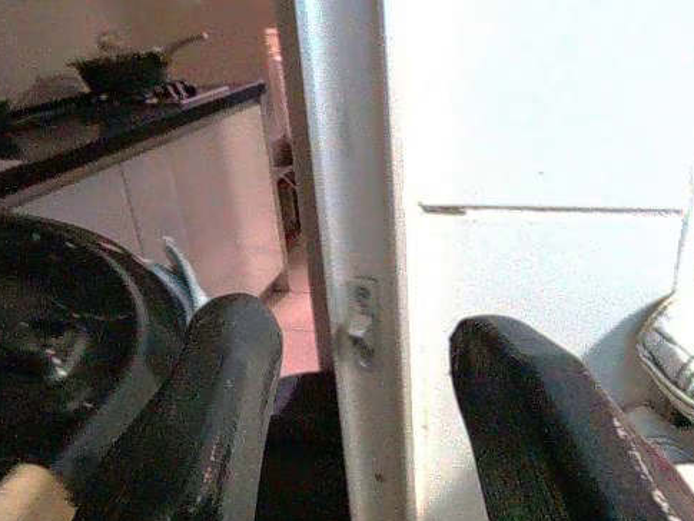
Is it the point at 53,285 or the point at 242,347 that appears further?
the point at 53,285

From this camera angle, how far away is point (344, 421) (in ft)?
1.33

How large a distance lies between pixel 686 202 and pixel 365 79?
6.60 inches

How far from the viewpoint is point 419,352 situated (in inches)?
14.52

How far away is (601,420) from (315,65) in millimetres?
265

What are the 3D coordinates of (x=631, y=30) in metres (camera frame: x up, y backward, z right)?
(0.101, -0.261, 0.125)

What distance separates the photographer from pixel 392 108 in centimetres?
29.6

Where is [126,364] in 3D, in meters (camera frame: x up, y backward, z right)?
(-0.043, -0.232, -0.090)

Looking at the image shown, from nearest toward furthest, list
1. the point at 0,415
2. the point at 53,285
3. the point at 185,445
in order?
the point at 185,445 → the point at 0,415 → the point at 53,285

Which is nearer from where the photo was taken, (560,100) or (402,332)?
(560,100)

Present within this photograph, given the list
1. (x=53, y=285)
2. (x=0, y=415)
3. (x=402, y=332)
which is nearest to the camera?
(x=0, y=415)

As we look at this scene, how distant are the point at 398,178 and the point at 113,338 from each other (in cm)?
16.4

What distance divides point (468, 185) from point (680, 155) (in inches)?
3.86

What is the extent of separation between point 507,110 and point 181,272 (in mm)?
184

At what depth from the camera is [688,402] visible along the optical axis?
281mm

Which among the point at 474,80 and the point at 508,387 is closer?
the point at 508,387

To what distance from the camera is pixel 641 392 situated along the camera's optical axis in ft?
1.10

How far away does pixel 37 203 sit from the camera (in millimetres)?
965

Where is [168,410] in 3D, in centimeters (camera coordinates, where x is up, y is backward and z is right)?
(-1.8, -6.8, -2.1)

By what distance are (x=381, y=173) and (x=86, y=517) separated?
0.27m

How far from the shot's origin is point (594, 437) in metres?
0.07

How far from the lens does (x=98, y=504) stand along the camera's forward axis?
5.9 cm

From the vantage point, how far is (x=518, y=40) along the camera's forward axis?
0.903 ft
